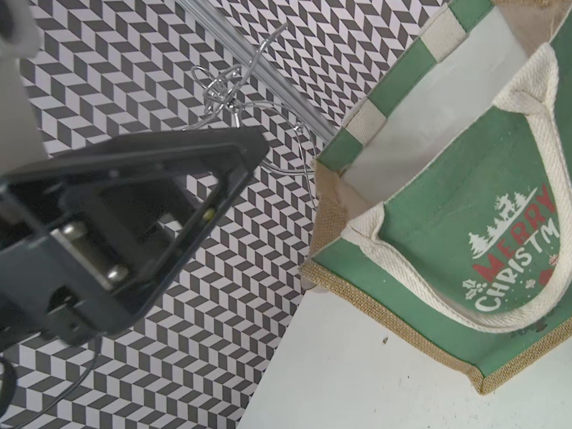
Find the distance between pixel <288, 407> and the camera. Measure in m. ~0.608 m
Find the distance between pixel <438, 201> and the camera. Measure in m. ~0.213 m
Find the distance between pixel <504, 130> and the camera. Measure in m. ~0.192 m
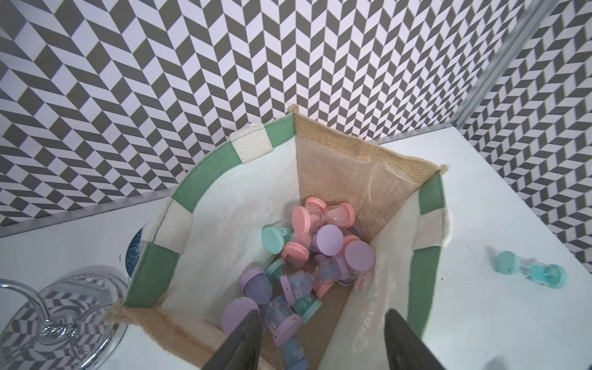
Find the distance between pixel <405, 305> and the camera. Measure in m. ~0.186 m
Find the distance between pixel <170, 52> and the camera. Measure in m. ~0.288 m
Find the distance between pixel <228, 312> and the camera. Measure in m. ~0.260 m
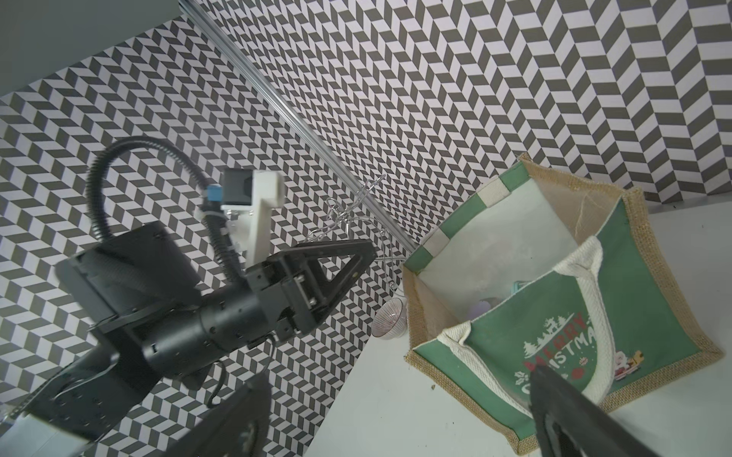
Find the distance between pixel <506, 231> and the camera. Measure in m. ~0.397 m
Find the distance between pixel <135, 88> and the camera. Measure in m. ~0.604 m
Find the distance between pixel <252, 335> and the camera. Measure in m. ~0.221 m
